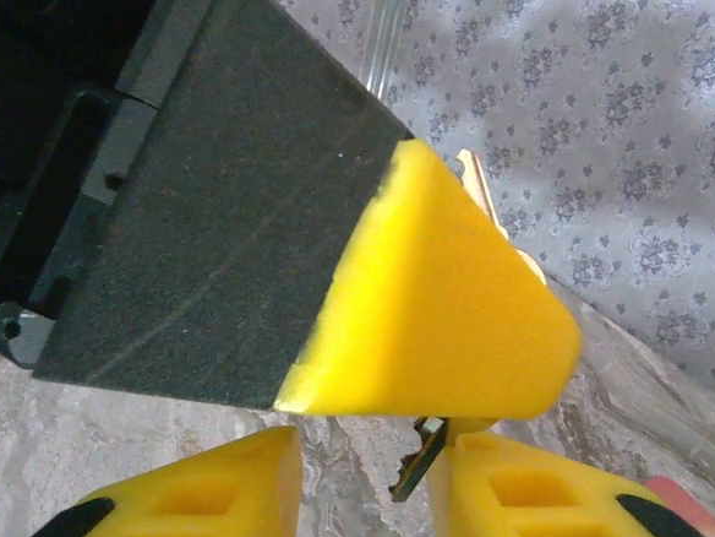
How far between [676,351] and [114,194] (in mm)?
639

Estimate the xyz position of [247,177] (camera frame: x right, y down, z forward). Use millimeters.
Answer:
(-13, -11, 56)

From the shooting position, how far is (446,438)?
0.267 ft

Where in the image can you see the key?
[415,462]

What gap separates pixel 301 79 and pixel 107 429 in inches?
15.19

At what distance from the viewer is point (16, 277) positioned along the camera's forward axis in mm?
71

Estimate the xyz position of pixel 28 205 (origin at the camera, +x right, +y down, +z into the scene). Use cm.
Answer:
(-4.7, -0.9, 6.8)

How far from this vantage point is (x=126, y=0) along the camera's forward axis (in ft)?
0.224

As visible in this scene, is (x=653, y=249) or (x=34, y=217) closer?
(x=34, y=217)

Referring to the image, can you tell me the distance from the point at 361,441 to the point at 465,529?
13.74 inches

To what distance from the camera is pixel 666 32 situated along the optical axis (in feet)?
1.570

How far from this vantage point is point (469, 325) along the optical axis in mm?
60

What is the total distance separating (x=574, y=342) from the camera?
0.232ft

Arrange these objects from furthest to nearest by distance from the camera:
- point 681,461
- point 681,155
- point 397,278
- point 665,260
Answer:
point 665,260, point 681,155, point 681,461, point 397,278

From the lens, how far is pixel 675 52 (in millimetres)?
477

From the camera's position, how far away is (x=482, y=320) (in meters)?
0.061

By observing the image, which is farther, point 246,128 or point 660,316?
point 660,316

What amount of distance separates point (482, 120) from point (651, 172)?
0.231 m
